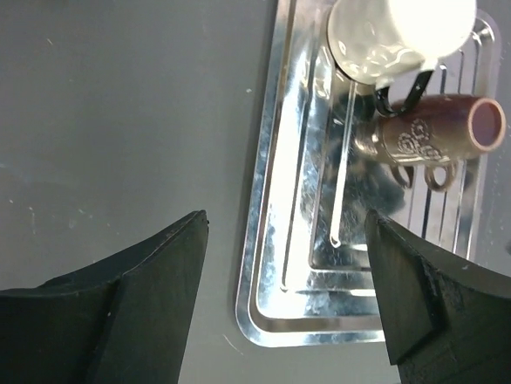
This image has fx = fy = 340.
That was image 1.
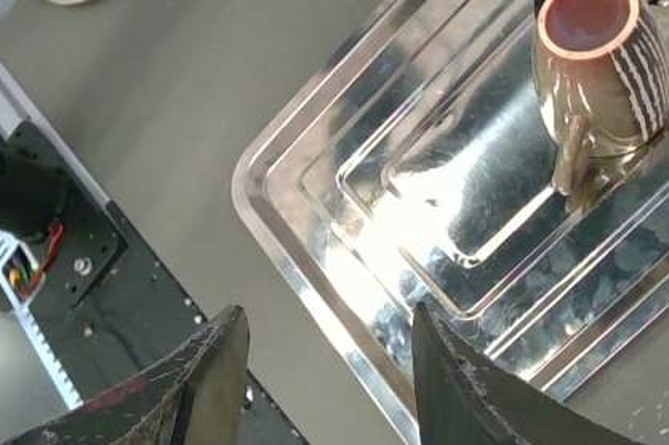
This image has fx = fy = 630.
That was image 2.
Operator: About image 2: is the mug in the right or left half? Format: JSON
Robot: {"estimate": "right"}
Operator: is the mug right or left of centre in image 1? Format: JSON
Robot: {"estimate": "right"}
